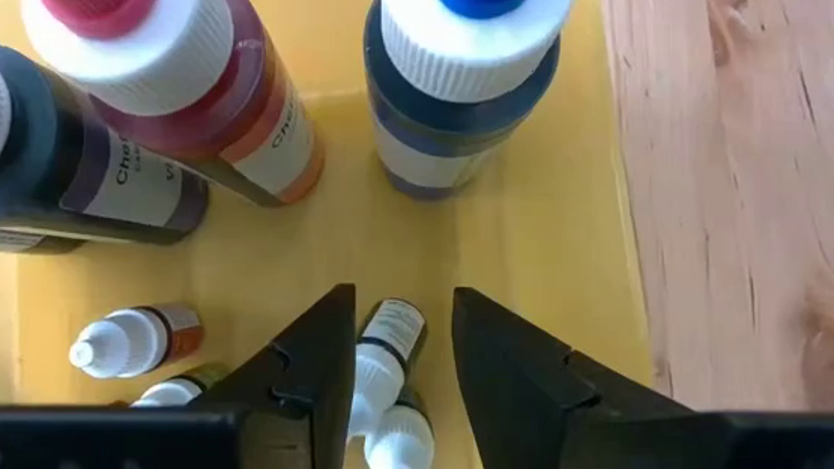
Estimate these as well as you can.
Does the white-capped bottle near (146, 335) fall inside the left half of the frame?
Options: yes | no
yes
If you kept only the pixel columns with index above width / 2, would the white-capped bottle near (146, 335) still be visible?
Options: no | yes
no
